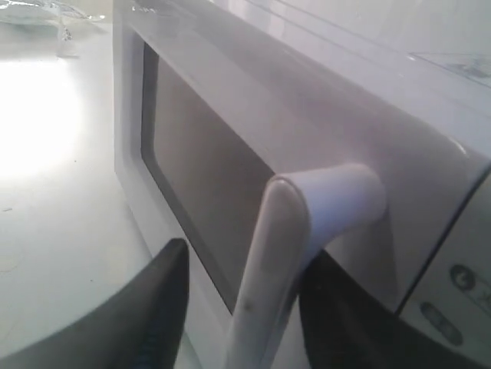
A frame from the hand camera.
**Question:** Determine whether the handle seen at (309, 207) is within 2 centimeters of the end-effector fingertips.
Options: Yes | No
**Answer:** No

